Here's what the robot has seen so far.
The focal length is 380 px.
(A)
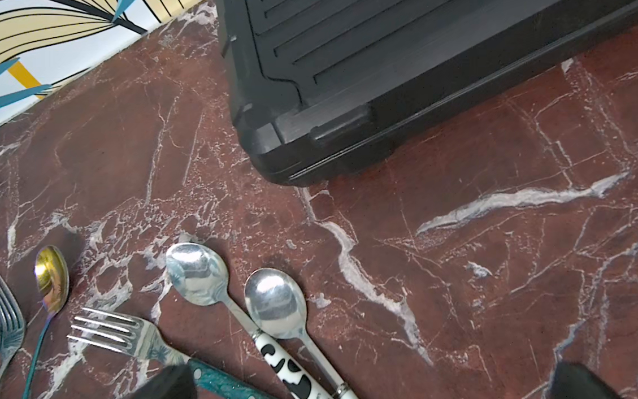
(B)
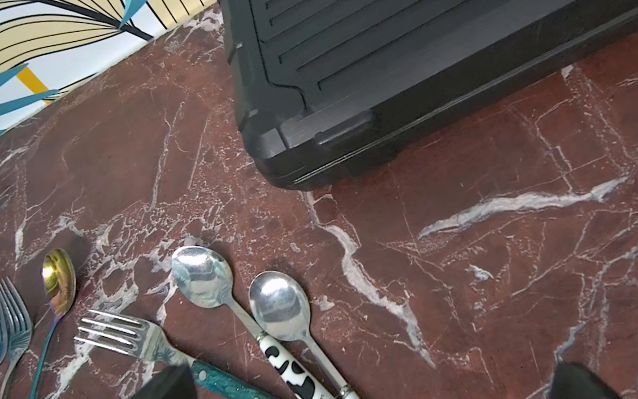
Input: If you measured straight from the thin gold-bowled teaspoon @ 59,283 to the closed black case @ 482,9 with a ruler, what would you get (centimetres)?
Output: ~39.8 centimetres.
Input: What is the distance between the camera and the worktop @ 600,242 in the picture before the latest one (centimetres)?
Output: ~20.2 centimetres.
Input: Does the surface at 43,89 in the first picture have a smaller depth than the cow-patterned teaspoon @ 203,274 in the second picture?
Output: No.
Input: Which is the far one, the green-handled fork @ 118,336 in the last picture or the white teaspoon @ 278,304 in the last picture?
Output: The green-handled fork.
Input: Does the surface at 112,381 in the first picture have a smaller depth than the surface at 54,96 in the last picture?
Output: Yes.
